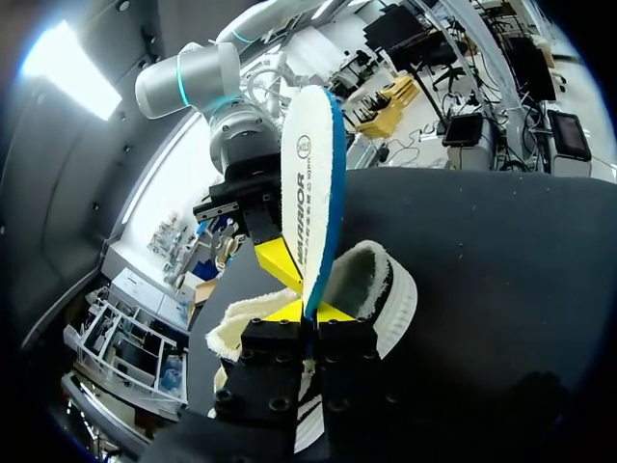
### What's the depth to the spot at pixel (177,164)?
The spot at pixel (177,164) sits about 370.8 centimeters away.

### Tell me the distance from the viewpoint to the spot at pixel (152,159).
About 324.9 centimeters from the camera.

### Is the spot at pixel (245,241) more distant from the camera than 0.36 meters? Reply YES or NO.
YES

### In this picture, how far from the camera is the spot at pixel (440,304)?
Somewhere near 12.4 centimeters.

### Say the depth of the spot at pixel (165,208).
Estimated at 378.6 centimeters.

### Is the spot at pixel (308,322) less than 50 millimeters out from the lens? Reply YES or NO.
NO

